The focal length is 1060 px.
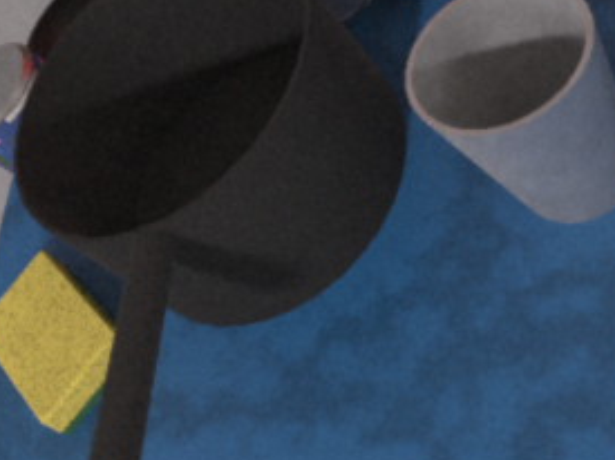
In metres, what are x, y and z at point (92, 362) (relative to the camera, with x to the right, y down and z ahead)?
(-0.126, 0.078, 0.623)

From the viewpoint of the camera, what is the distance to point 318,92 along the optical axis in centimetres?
52.8

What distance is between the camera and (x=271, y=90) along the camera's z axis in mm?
682

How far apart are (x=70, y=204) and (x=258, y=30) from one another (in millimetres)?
166

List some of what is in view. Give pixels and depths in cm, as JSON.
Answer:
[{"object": "sponge", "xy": [52, 342], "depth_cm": 64.6}, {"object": "cup", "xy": [513, 74], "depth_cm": 53.3}]

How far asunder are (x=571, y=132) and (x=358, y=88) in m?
0.133

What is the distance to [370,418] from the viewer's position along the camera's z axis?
544mm

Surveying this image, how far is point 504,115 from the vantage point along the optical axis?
0.545 metres

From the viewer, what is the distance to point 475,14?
0.503m

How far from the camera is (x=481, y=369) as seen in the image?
1.729 feet

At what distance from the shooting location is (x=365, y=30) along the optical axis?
0.670 meters

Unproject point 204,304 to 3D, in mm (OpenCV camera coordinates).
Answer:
(-57, 41, 588)

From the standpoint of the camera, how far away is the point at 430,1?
25.70 inches
